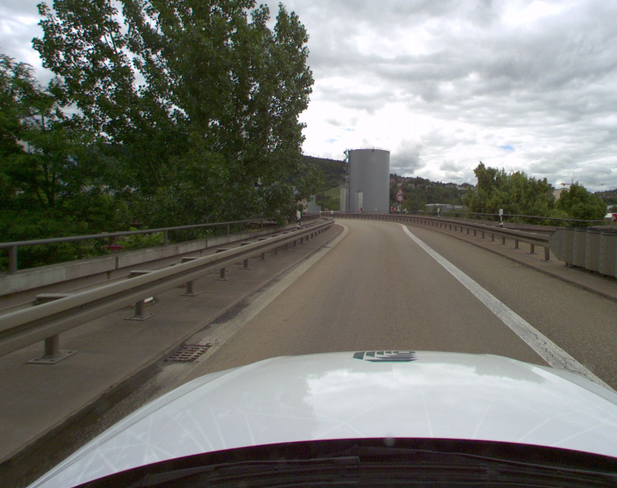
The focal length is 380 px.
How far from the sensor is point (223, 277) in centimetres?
830

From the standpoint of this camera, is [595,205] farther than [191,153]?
Yes

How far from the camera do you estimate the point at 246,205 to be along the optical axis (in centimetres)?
1312

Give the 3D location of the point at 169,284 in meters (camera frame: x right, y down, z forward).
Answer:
(-1.75, 0.50, 5.53)

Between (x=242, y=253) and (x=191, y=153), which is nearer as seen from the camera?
(x=242, y=253)

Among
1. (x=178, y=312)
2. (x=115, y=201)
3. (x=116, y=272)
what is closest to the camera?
(x=178, y=312)

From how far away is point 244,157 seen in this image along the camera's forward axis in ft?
57.2

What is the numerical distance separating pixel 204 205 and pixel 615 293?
995 centimetres

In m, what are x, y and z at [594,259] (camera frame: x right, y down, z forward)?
(5.74, 0.35, 6.82)

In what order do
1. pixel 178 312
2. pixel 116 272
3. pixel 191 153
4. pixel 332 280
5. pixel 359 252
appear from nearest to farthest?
pixel 178 312 < pixel 116 272 < pixel 332 280 < pixel 191 153 < pixel 359 252

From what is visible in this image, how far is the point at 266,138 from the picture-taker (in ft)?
49.2

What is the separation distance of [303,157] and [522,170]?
845 inches

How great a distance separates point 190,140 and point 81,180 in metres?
3.33

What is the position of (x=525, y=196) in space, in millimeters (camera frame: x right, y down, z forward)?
(16470, -3490, 26267)

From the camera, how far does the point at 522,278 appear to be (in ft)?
24.3

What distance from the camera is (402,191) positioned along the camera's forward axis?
39.4 m

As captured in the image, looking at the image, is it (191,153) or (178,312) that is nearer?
(178,312)

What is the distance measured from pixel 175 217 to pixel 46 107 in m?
5.22

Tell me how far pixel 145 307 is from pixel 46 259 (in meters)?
11.1

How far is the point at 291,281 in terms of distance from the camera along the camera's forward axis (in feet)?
27.0

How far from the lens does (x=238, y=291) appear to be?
7.10 meters

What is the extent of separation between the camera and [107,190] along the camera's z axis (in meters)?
16.4

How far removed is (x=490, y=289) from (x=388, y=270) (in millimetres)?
2876
